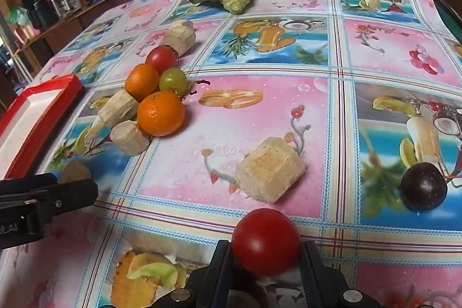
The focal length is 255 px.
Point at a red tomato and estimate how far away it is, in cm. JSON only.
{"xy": [265, 240], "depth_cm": 10.3}
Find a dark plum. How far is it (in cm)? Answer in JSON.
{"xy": [425, 187], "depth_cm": 11.5}
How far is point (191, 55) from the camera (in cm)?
24.6
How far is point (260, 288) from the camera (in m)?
0.12
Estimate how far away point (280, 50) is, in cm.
22.8
